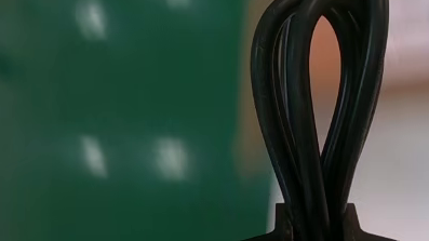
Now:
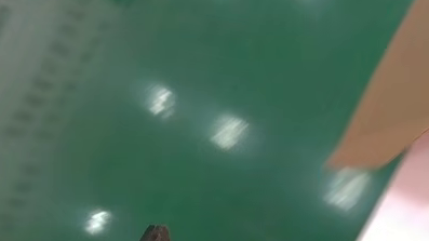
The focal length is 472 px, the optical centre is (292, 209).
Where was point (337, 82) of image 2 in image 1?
[212, 93]
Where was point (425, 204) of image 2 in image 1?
hidden
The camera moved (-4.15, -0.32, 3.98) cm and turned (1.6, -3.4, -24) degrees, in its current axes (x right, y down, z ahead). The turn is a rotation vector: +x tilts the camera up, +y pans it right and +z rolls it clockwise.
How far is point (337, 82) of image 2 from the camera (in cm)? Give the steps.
In image 1: (212, 93)
Lens distortion: small
Corrected for the turn = (212, 93) rotated by (-1.6, 3.4, 24) degrees = (291, 91)
Shift in x = 291 - 337 = -46 px
Pixels from centre = 291 - 292 = -1 px
Depth = (focal length × move right - pixels from centre × move ahead) / shift = (472 × (-4.15) - (-1) × 3.98) / (-46) = (-1958.8 - (-3.98)) / (-46) = -1954.82 / (-46) = 42.5 cm
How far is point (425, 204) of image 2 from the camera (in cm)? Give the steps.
In image 1: hidden, so can't triangulate
Estimated depth ≈ 33.4 cm
